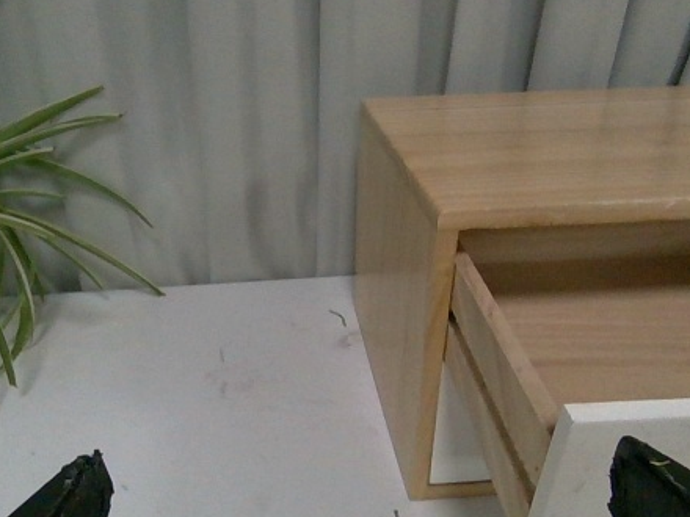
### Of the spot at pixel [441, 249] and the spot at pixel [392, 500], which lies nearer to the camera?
the spot at pixel [441, 249]

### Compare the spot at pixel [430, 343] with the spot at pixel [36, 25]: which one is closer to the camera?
the spot at pixel [430, 343]

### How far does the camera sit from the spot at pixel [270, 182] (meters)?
0.615 m

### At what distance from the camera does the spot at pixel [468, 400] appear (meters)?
0.315 m

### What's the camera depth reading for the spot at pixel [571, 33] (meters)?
0.570 m

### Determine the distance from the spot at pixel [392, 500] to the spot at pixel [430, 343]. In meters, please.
0.127 m

